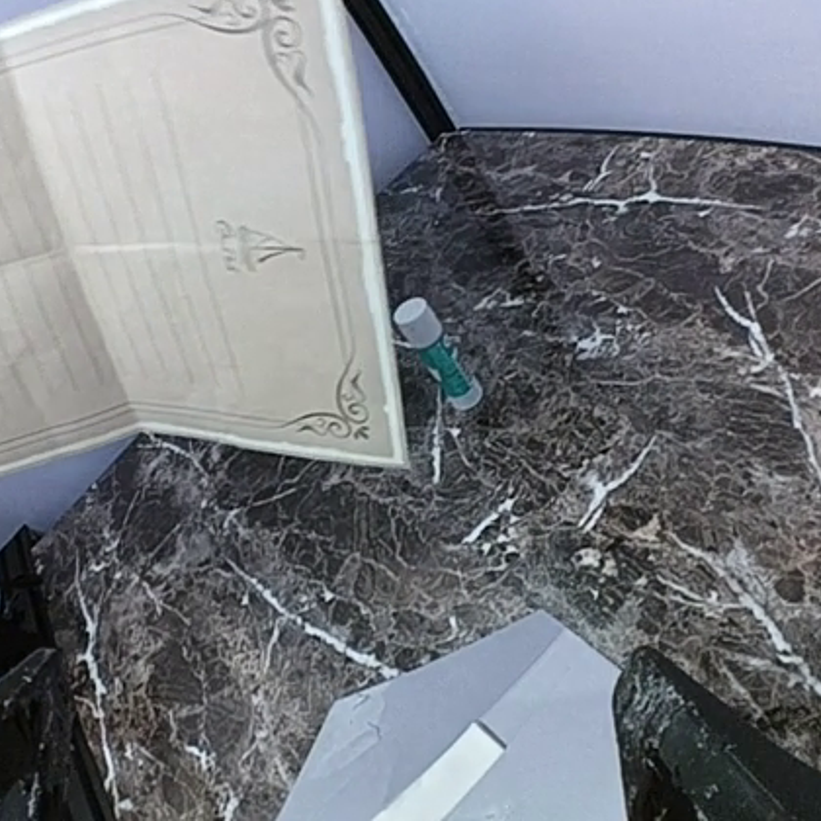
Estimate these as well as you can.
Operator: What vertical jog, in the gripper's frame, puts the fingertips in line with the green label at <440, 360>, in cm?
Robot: 10.3 cm down.
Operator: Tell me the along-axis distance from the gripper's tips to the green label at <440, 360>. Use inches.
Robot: ~12.8 in.
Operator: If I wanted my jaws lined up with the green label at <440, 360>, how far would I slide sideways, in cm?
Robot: 6.3 cm right.
